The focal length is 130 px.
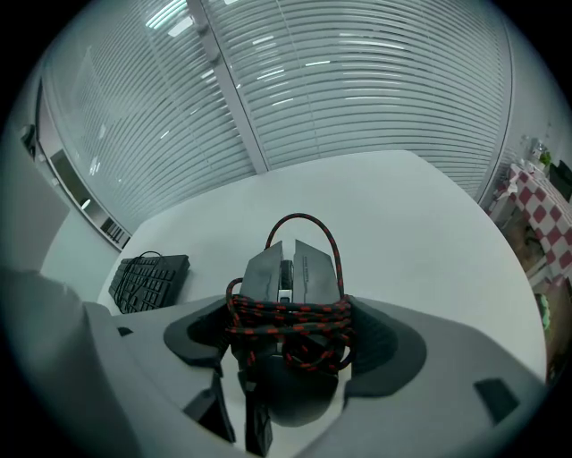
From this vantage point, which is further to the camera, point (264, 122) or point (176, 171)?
point (176, 171)

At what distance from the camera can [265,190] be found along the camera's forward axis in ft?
0.971

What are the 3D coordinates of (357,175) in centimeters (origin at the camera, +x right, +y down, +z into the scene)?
(14.6, -10.9, 25.2)

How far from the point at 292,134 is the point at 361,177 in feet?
0.689

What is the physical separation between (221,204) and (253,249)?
7.39 inches

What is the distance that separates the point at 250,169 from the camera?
1.276 ft

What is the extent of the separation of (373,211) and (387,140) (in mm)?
284

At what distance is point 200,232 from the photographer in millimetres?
266

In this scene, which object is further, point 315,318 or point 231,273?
point 231,273

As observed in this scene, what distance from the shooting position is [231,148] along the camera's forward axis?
1.129 ft

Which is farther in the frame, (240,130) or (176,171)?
(176,171)

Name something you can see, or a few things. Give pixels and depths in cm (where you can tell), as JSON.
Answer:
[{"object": "mouse", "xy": [304, 264], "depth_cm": 10.4}, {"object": "red-and-black braided cable", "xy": [286, 318]}]

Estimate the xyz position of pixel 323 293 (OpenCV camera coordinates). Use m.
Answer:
(0.026, 0.046, 0.087)

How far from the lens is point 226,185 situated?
38.4 centimetres

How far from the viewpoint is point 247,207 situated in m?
0.273

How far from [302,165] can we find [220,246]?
0.909ft

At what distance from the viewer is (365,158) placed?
286mm

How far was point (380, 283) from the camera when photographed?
127 millimetres
